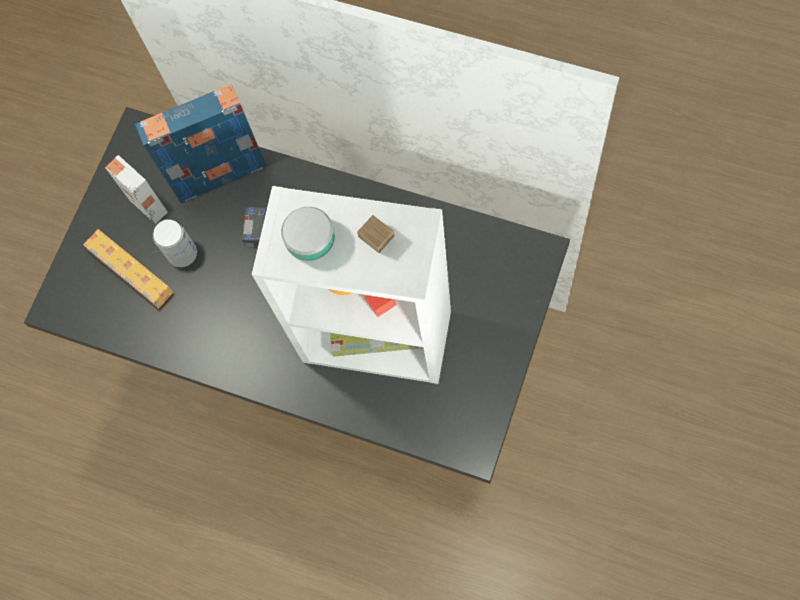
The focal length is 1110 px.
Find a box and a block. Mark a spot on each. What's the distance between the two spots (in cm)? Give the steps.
Box: at (253, 226), depth ≈ 237.9 cm
Block: at (375, 233), depth ≈ 178.7 cm
Offset across the image ≈ 28.0 cm
Depth offset = 237.9 − 178.7 = 59.2 cm
Distance = √(offset across the image² + depth offset²) = √(28.0² + 59.2²) = 65.5 cm
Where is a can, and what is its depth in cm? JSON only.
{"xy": [174, 243], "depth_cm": 229.1}
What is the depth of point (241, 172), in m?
2.442
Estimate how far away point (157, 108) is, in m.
3.614
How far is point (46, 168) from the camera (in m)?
3.572
